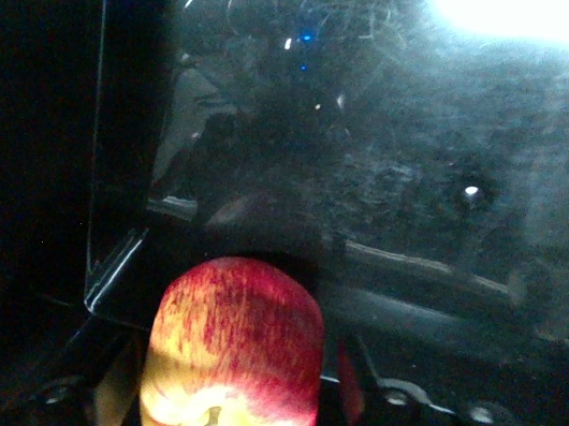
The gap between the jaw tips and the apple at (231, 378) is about 38 millimeters.
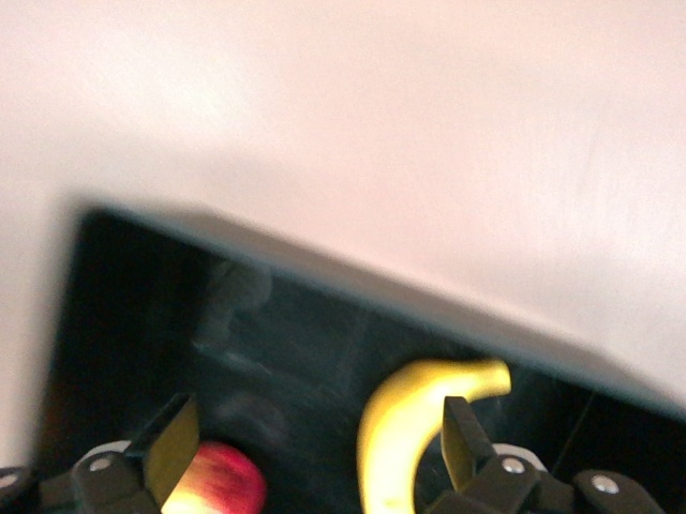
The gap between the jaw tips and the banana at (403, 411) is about 99 millimeters.
